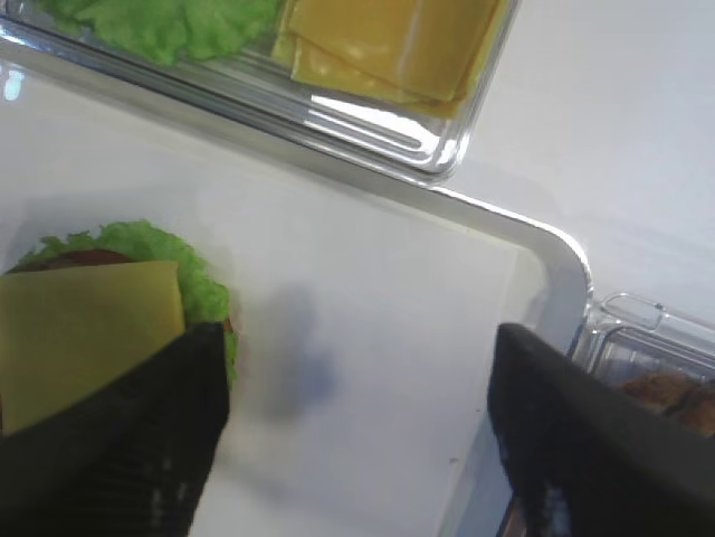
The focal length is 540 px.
Order the spot at (267, 473) and the spot at (151, 505) by distance to the camera: which is closest?
The spot at (151, 505).
Next, the distance between the spot at (137, 75) and the spot at (267, 473). A rough figure will do. Spell it out.
Nineteen centimetres.
Camera-to-spot at (483, 245) range? A rough figure will do. Spell it out.
Twenty-six centimetres.
Are the camera and the spot at (137, 75) separated by more than 13 centimetres? Reply YES or NO.
YES.
What's the depth of the spot at (307, 272) in this frame? A rough figure will do. Spell it out.
Twenty-six centimetres.
How far off is the spot at (171, 452) from whoever took this picture? A rough figure will do. Spell it out.
Nine centimetres.
Next, the distance between the spot at (483, 245) and the spot at (546, 408). A rough figure will do. Spell it out.
Seventeen centimetres.
